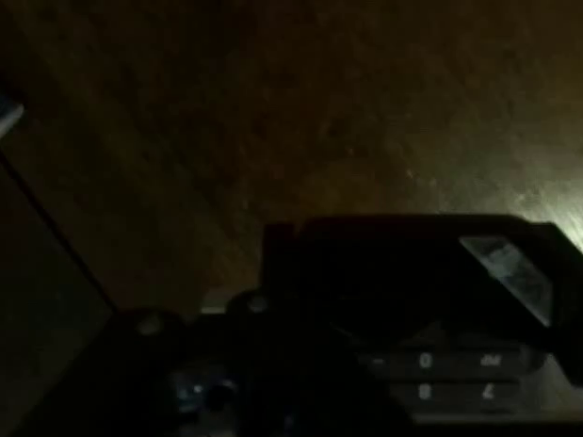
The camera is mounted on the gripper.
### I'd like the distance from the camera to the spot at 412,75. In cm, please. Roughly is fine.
28 centimetres.

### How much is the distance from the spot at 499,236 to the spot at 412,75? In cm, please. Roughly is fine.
15 centimetres.

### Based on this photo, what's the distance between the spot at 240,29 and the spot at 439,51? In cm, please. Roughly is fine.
8 centimetres.

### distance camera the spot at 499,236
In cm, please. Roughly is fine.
15 centimetres.

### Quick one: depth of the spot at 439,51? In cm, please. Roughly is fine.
28 centimetres.

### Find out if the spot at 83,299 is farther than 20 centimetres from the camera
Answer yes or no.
Yes.

